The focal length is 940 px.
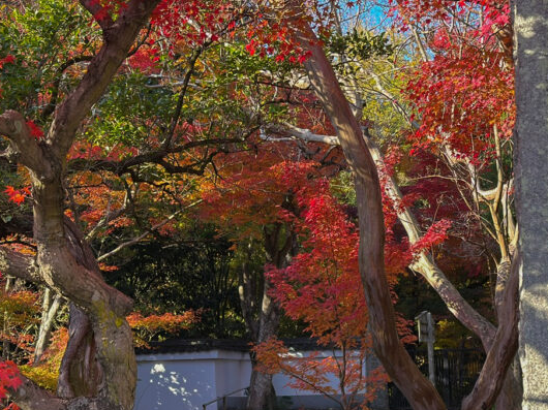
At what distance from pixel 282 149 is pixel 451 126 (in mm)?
6373

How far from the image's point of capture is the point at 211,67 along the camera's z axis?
353 inches

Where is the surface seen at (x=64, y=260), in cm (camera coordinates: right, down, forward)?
(-113, 30, 508)

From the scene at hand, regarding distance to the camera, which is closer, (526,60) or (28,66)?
(526,60)

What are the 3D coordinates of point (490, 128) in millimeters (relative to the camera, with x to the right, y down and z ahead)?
(2452, -861, 10740)

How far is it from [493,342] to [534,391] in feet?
14.3

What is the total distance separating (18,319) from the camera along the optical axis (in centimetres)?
1322

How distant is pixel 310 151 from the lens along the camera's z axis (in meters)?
16.3

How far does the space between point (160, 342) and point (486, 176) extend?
778 cm

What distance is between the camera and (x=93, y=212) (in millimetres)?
12130

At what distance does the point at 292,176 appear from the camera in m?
13.7

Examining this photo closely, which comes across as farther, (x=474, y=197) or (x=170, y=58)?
(x=474, y=197)

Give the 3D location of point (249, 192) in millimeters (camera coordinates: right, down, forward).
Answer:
(-346, -171, 13420)

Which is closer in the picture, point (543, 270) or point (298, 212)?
point (543, 270)

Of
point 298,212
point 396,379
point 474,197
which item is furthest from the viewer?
point 298,212

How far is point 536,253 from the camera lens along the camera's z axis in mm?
3690

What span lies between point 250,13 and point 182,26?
0.87 m

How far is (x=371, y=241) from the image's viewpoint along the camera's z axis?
733 centimetres

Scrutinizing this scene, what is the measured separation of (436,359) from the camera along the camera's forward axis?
2074 cm

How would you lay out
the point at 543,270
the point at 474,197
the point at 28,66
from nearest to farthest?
the point at 543,270
the point at 28,66
the point at 474,197

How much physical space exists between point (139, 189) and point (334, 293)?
2947mm

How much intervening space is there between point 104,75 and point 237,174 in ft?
28.4

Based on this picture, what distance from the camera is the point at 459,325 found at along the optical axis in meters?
19.7
